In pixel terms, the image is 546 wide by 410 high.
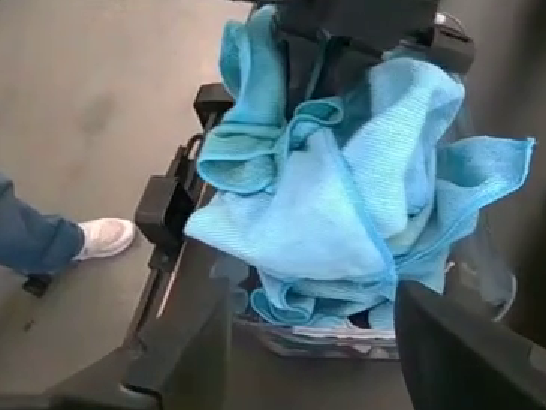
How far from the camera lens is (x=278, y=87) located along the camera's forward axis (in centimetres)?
30.8

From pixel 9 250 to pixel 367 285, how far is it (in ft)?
3.26

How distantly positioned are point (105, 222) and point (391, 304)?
1.21m

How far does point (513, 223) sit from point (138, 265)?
1.14m

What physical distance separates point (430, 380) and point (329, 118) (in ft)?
0.76

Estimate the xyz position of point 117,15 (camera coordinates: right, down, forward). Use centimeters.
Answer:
(-63.1, -76.7, 195.6)

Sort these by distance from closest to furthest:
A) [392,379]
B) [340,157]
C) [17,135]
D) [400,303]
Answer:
[400,303] < [340,157] < [392,379] < [17,135]

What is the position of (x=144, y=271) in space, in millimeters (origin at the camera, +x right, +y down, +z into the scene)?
(-360, 187, 1347)

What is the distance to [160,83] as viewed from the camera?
1718 mm

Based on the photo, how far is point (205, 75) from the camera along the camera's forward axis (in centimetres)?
170.6

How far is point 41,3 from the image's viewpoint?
6.809 ft

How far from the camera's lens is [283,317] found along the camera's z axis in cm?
32.5

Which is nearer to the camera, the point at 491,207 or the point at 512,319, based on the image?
the point at 512,319

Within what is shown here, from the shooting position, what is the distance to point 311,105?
11.81 inches

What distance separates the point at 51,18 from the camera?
6.583 feet

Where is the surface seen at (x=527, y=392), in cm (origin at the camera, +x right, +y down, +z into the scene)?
(3.2, 2.4, 6.0)

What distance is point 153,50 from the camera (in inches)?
71.47

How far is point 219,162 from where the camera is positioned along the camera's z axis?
0.31 metres

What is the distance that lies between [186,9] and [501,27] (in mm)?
1635

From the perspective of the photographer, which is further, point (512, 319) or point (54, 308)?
point (54, 308)

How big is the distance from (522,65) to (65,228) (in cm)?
111.4

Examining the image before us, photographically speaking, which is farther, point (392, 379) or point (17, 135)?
point (17, 135)

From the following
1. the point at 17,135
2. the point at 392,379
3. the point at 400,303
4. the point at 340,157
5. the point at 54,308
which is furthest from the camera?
the point at 17,135
